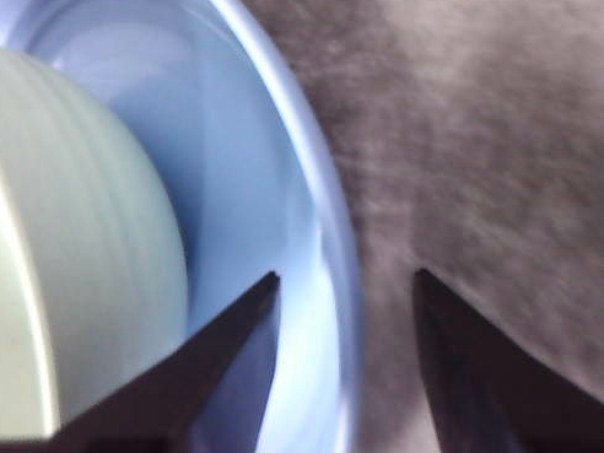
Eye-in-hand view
Q1. Is the green bowl near 41,269 higher or lower than the gripper's aim point in the wrist camera, and by what distance in cm?
A1. 1.9 cm up

Q2. Is the blue plate near 264,146 higher or lower than the gripper's aim point in the wrist camera, and by what distance in cm?
A2. 2.7 cm up

Q3. Where does the green bowl near 41,269 sit, left or right, with respect to the gripper?
A3. Left

Q4. Estimate how much forward motion is left before the fingertips come level with the blue plate near 264,146. [cm]
A4. 1.9 cm

Q5. What left-right shift would put the TCP in line with the blue plate near 264,146 in cm?
A5. 2.0 cm to the left

